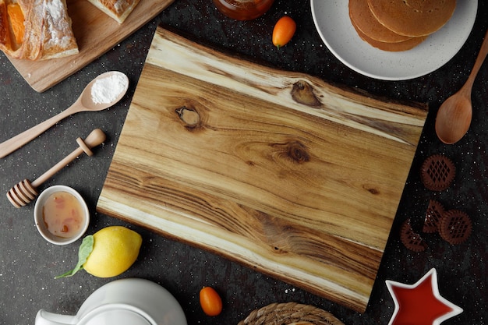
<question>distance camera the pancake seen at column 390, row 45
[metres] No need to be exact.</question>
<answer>0.89 metres</answer>
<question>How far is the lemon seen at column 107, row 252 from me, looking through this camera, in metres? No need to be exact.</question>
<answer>0.90 metres</answer>
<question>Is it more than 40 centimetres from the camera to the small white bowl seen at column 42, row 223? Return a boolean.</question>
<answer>True</answer>
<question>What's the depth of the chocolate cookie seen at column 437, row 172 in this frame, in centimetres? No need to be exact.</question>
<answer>93 centimetres</answer>
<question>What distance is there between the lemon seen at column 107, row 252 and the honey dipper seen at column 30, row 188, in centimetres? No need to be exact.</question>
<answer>15 centimetres</answer>
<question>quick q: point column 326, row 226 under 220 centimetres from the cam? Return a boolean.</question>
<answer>True</answer>
